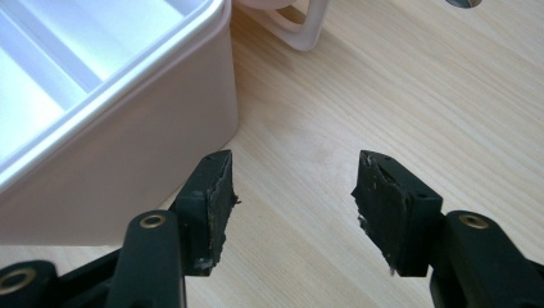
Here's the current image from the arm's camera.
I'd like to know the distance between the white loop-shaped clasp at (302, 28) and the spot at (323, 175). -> About 12.3 centimeters
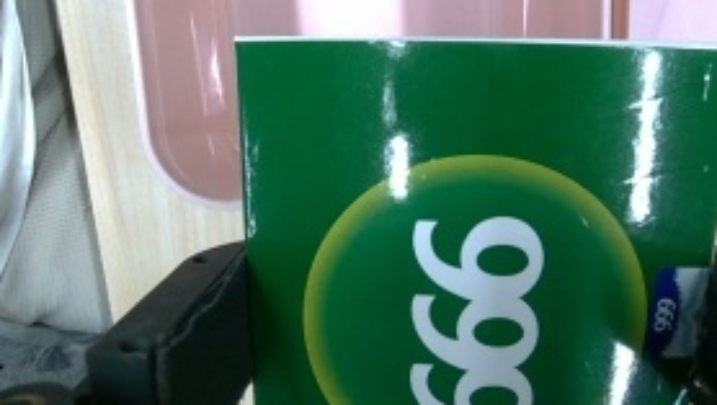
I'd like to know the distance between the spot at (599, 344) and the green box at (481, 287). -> About 2.1 centimeters
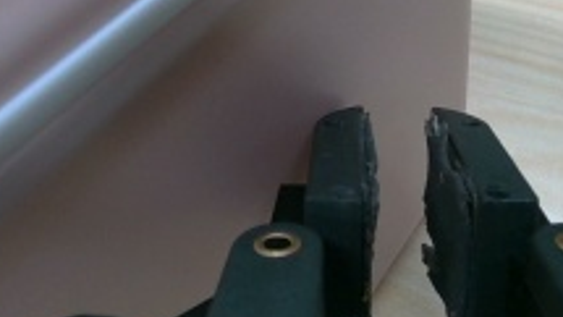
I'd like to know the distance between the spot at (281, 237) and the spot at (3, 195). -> About 3.2 centimeters
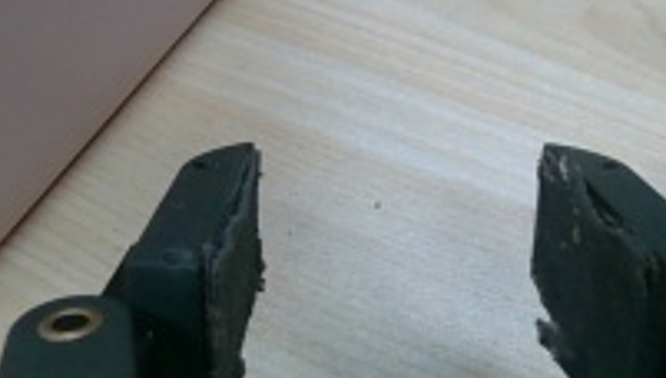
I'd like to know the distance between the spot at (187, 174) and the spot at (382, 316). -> About 5.3 centimeters
